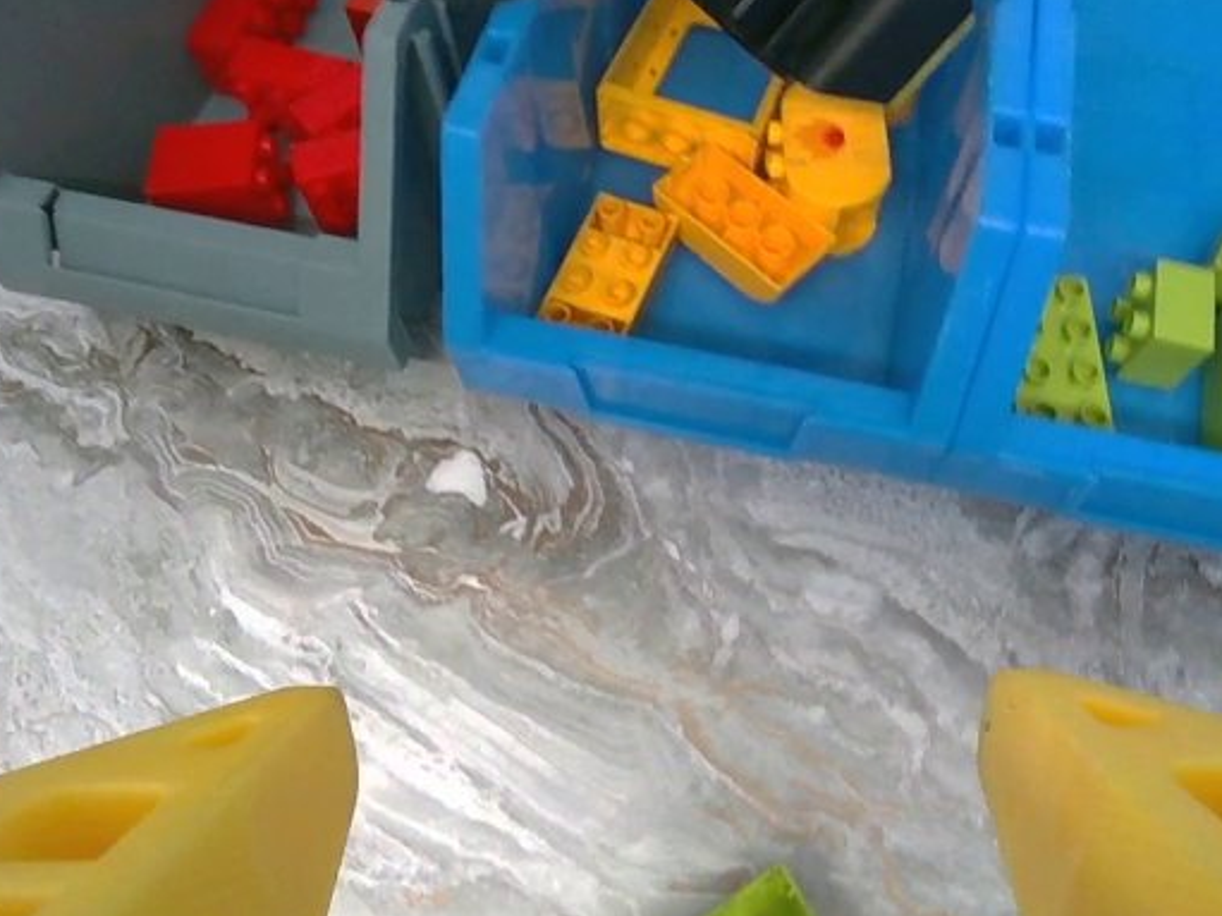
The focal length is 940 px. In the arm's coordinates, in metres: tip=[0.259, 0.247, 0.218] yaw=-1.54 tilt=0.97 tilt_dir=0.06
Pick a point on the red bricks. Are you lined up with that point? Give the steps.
Red bricks: at (211, 166)
Where the gripper would land if it went straight down: (695, 843)
Error right in the image ≈ -0.170 m
Error up in the image ≈ 0.223 m
Image right, in the arm's axes = (cos(yaw), sin(yaw)) = (cos(-1.54), sin(-1.54)) = (0.031, -1.000)
Image up, in the arm's axes = (-sin(yaw), cos(yaw)) = (1.000, 0.031)
Move = error right × image right + error up × image up = -0.170 × (0.031, -1.000) + 0.223 × (1.000, 0.031) = (0.218, 0.177) m
Target = tip + move = (0.259, 0.247) + (0.218, 0.177) = (0.477, 0.424) m
Distance to move = √(0.218² + 0.177²) = 0.281 m
Lined up (within 0.02 m)? 0.281 ≥ 0.02, so no
